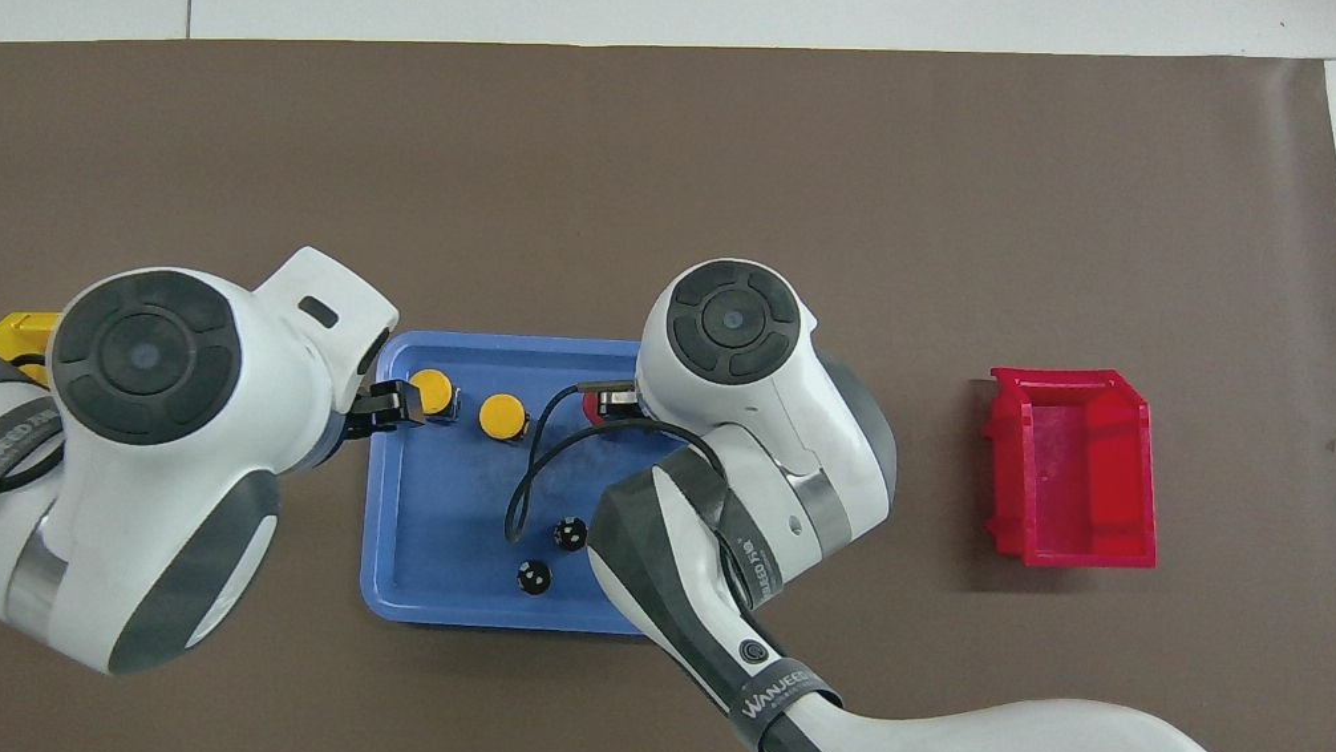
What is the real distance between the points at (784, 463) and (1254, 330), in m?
0.68
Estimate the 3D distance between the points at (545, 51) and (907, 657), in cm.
67.3
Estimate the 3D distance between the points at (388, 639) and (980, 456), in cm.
57.6
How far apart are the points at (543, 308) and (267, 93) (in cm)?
34.4
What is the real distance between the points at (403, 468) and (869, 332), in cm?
46.1
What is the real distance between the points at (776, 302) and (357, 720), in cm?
57.0
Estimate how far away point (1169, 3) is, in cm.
91.6
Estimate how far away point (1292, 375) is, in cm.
86.5
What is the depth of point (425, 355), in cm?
84.7
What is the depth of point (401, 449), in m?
0.85
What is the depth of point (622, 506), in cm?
49.6
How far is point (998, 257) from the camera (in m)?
0.88
